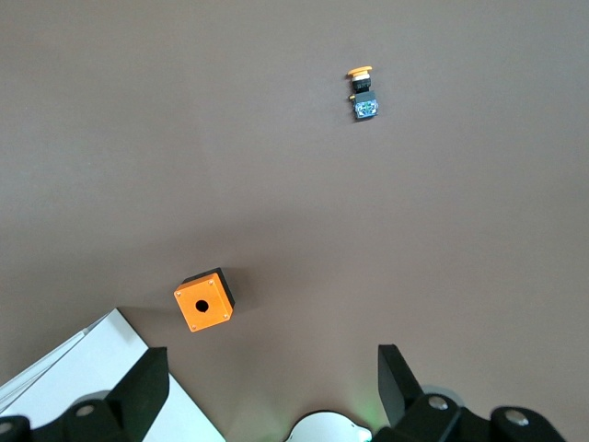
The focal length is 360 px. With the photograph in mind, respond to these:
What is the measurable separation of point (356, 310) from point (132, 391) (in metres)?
0.584

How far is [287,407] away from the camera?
70.5 centimetres

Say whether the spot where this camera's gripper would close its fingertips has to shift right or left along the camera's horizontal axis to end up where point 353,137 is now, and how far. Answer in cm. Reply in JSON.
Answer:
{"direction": "right", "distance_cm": 10.7}

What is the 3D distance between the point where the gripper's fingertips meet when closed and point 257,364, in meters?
0.567

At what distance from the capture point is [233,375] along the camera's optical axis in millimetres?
689

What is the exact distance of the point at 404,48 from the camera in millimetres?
573

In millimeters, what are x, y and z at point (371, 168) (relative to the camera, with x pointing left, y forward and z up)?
(-128, 612, 92)

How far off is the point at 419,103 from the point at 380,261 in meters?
0.279

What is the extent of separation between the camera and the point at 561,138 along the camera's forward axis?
604 millimetres

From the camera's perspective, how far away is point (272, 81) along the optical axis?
0.582m

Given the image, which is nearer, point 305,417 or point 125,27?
point 125,27

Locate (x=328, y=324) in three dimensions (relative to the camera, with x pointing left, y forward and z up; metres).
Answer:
(-0.059, 0.670, -0.192)

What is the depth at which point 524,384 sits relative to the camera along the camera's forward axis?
69.9cm

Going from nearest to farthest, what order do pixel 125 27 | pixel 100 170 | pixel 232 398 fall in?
pixel 125 27 < pixel 100 170 < pixel 232 398

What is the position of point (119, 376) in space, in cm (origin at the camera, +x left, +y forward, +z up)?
(28.3, 56.3, -24.5)

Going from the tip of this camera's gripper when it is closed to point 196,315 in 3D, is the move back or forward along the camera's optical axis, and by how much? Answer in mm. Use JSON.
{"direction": "forward", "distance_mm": 434}

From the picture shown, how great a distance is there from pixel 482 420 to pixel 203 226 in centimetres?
57.3

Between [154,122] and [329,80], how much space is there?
0.301 metres

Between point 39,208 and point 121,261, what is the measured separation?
16.7 centimetres

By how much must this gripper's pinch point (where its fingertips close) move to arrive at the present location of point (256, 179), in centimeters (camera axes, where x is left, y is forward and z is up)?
(5.9, 45.1, 13.4)

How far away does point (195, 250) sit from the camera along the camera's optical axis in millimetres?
639

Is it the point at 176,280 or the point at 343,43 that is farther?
the point at 176,280

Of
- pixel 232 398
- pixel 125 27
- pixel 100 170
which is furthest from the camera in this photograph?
pixel 232 398

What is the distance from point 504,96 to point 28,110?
79.5cm

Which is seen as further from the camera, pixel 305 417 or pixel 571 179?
pixel 305 417

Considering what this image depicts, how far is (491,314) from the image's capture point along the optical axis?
2.194ft

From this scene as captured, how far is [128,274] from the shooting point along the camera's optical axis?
647mm
